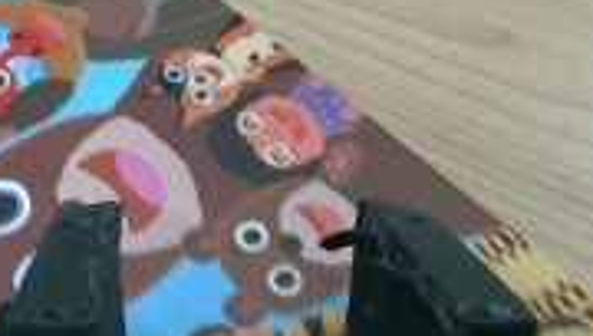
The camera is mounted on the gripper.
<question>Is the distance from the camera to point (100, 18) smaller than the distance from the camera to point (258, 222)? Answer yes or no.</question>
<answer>No</answer>
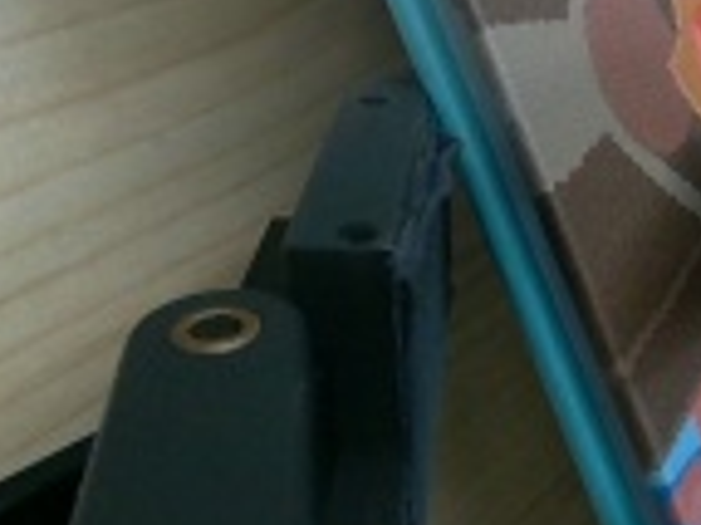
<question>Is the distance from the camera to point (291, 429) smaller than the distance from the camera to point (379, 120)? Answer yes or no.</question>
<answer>Yes</answer>
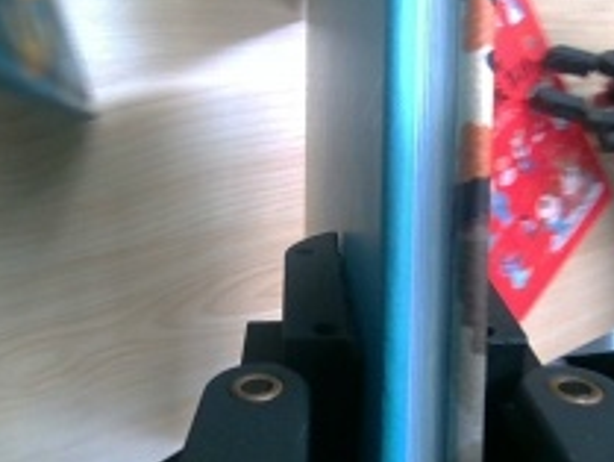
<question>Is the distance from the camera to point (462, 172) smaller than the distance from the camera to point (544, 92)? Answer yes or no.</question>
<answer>Yes</answer>
